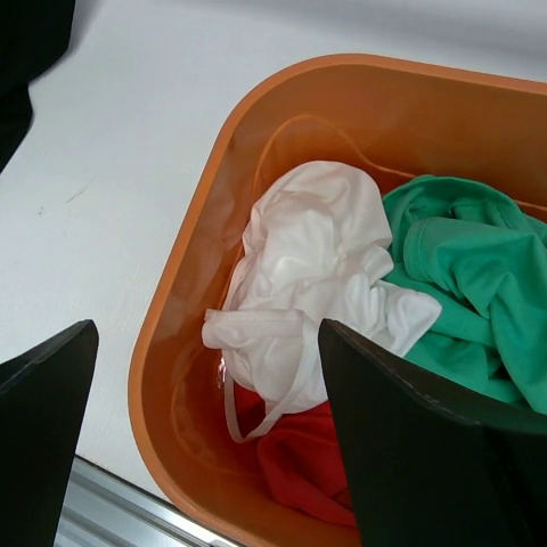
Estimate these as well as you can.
forward gap from the fingertips along the tool axis to the green garment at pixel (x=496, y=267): 75 millimetres
the green garment horizontal offset from tool tip: 156 millimetres right
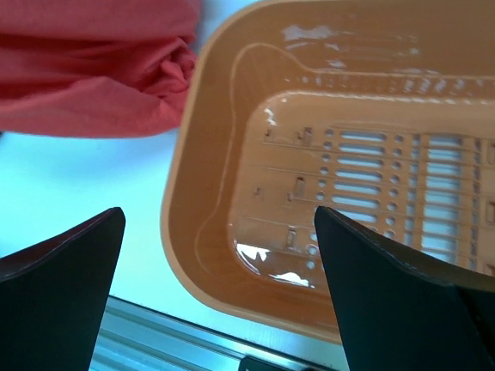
forward gap from the fingertips along the tool axis to the red cloth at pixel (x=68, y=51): 223 millimetres
the red cloth horizontal offset from tool tip: 150 millimetres left
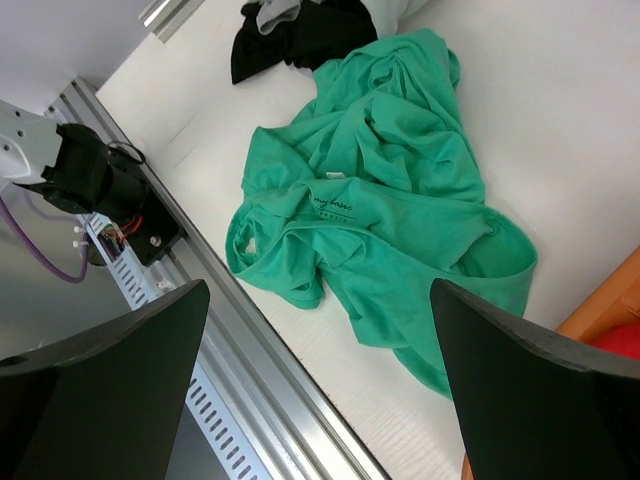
forward gap from the fingertips along the tool axis to the grey garment at pixel (x=267, y=15): 436 millimetres
the grey garment at pixel (x=267, y=15) horizontal offset from tool tip: 65 millimetres left
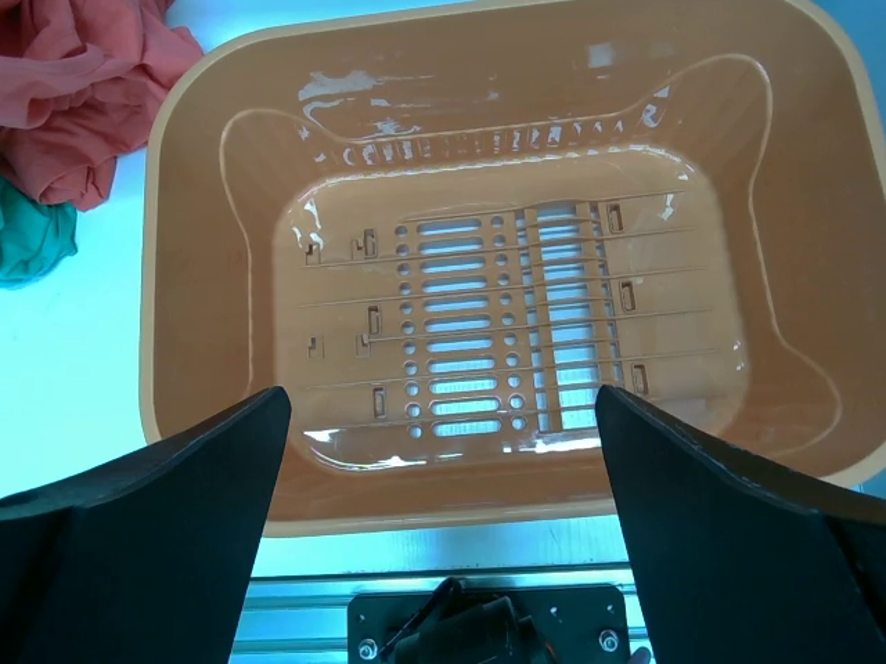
forward gap from the fingertips along the tool axis to the red cloth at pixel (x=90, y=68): 300 millimetres
the red cloth horizontal offset from tool tip: 245 millimetres left
